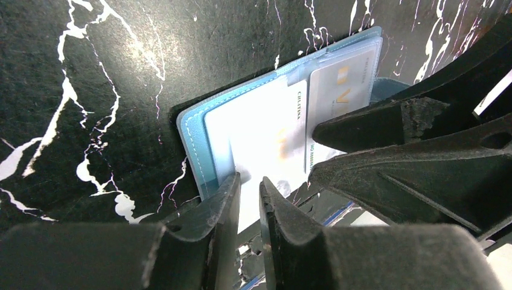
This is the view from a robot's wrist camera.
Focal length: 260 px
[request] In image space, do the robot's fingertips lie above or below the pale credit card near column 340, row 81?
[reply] below
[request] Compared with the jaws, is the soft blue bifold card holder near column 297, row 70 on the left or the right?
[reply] right
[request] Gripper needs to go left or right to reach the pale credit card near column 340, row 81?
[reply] right
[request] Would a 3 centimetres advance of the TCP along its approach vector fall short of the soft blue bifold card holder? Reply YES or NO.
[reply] YES
